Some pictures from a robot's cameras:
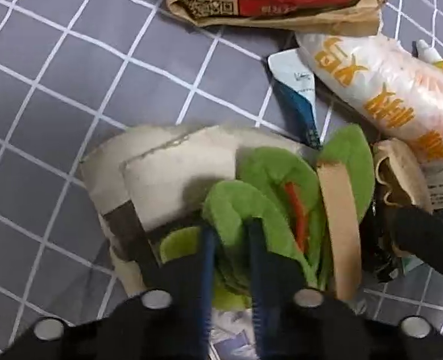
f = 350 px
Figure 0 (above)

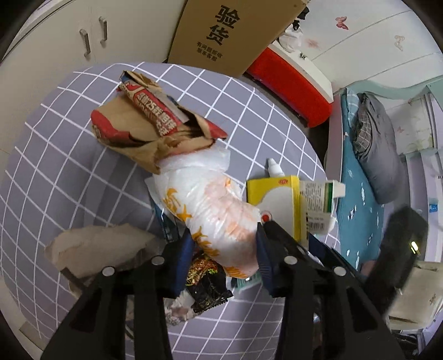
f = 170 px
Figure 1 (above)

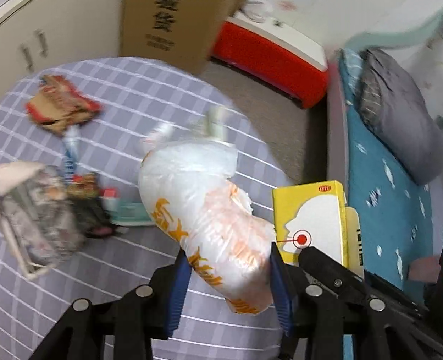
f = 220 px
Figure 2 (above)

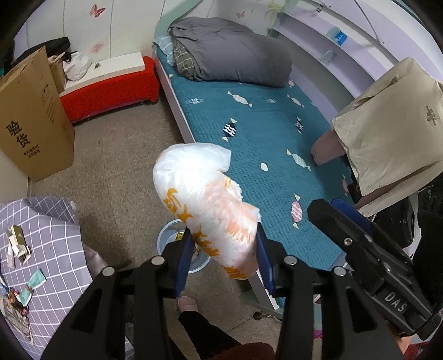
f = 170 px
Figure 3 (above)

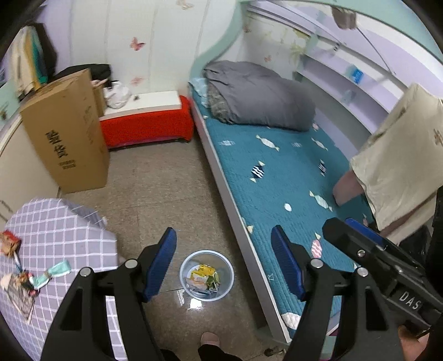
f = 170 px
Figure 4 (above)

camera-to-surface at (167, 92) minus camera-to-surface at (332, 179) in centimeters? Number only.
34
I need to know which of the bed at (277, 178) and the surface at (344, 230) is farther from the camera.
bed at (277, 178)
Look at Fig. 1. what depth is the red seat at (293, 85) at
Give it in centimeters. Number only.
101
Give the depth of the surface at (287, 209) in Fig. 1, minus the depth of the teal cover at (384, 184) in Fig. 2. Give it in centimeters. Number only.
-75
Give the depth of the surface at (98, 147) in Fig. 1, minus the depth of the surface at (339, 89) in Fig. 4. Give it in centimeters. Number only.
-97
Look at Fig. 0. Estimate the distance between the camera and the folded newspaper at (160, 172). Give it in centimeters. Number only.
12
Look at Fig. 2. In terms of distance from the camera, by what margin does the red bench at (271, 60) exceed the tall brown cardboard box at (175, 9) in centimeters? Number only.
47
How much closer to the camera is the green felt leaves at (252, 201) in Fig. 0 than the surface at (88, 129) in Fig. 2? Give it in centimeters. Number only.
14
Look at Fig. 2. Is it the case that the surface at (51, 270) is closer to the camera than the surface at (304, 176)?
yes
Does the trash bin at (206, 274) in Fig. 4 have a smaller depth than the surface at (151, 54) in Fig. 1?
no
